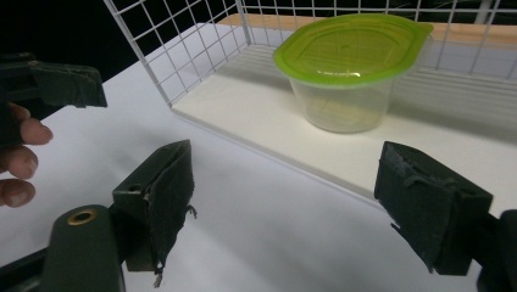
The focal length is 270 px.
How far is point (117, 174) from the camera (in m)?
0.28
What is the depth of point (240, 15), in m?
0.36
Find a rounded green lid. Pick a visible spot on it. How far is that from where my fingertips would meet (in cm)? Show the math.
Where the fingertips would meet: at (279, 161), depth: about 11.2 cm
Rounded green lid: at (354, 46), depth: about 20.0 cm
Ahead = object depth - fingertip depth = 20.0 - 11.2 = 8.8 cm
Right of the fingertips: about 6.4 cm
Down from the fingertips: about -8.2 cm
Total distance = sqrt(ahead^2 + right^2 + down^2) = sqrt(8.8^2 + 6.4^2 + (-8.2)^2) = 13.6 cm
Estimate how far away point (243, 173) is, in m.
0.24
